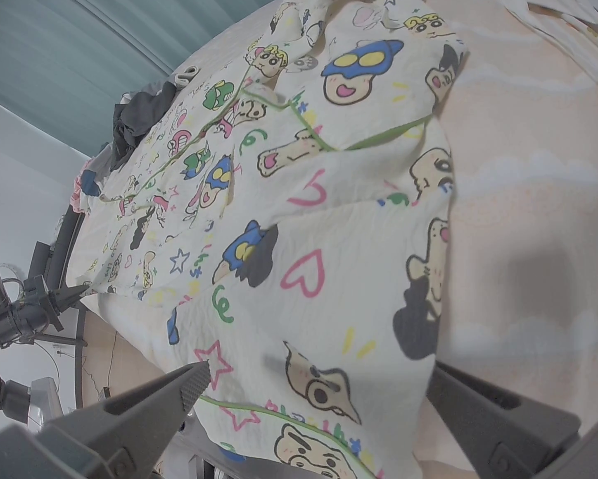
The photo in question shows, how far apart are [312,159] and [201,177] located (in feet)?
0.46

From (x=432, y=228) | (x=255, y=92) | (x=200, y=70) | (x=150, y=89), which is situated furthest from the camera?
(x=150, y=89)

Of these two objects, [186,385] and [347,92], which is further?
[347,92]

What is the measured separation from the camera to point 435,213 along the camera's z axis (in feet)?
0.29

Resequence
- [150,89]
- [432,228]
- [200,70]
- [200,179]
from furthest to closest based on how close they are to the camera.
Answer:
[150,89] → [200,70] → [200,179] → [432,228]

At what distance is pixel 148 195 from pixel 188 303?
0.21 m

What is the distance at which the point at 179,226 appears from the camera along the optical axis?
0.19 metres

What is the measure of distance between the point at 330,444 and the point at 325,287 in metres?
0.08

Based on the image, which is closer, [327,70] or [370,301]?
[370,301]

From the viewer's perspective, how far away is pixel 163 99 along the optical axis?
505 millimetres

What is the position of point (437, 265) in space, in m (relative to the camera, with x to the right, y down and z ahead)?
(0.056, 0.010, 0.077)

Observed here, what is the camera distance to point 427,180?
0.312ft

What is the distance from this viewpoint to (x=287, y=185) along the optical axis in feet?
0.38

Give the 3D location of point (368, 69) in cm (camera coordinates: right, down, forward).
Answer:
(3.9, -9.8, 10.2)

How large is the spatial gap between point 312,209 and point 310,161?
0.03 m

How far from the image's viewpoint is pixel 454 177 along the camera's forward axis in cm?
9.2

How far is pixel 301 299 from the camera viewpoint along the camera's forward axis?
96 mm

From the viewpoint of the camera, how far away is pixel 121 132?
0.56 metres

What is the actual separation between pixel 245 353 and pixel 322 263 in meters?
0.07

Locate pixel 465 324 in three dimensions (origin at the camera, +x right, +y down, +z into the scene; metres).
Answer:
(0.071, 0.035, 0.072)

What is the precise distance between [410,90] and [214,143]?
0.19 metres

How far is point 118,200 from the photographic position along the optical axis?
16.87 inches

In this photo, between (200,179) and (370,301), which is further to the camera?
(200,179)
